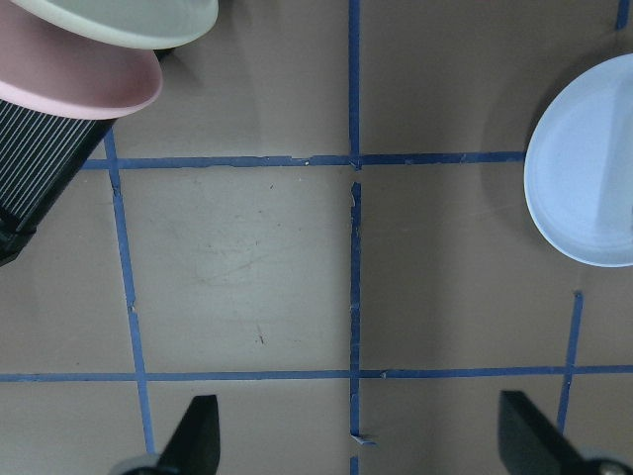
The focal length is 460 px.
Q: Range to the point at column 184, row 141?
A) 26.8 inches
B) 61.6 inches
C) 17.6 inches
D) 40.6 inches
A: C)
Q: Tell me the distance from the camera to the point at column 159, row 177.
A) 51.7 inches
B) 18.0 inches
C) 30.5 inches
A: B)
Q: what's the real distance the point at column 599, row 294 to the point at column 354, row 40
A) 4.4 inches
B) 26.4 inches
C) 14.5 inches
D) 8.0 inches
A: C)
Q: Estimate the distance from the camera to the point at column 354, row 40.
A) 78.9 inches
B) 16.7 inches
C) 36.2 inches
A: B)
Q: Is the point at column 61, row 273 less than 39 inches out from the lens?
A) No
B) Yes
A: B)
